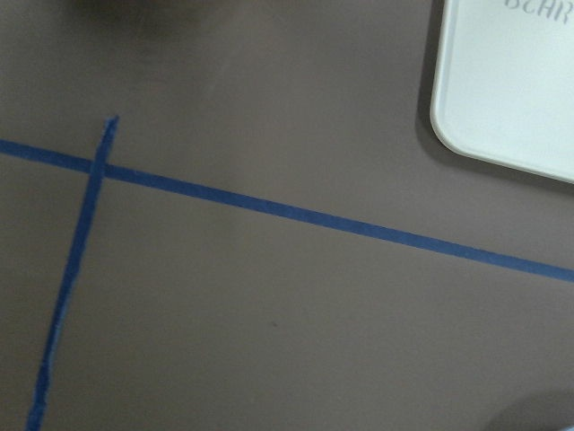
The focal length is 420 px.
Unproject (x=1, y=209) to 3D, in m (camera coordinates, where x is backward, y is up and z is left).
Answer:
(-0.277, 0.006, 0.191)

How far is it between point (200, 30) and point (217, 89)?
4.7cm

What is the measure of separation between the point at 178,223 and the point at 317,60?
0.17 m

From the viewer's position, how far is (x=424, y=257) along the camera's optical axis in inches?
12.85

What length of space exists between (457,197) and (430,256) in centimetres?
5.4

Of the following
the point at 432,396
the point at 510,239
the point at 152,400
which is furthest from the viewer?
the point at 510,239

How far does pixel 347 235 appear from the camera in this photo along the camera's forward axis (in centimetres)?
31.4

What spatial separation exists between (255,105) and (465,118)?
0.17 meters

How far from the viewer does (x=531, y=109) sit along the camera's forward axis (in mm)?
348

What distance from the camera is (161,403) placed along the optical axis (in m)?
0.28

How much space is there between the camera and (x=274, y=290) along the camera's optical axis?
0.998 feet

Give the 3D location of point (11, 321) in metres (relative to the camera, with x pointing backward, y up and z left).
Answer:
(-0.270, -0.067, 0.180)

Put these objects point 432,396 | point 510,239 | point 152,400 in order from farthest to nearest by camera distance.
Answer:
point 510,239 → point 432,396 → point 152,400

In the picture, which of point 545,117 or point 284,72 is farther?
point 545,117

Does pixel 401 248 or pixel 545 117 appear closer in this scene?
pixel 401 248

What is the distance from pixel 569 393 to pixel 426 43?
0.999 ft

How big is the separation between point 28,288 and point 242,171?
162 millimetres

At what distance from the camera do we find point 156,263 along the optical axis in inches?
11.42

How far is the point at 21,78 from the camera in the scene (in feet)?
0.94

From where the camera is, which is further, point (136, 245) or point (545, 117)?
point (545, 117)

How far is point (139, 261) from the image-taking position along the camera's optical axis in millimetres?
288

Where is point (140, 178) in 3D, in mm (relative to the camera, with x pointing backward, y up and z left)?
(-293, 28, 103)

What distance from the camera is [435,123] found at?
0.33 meters
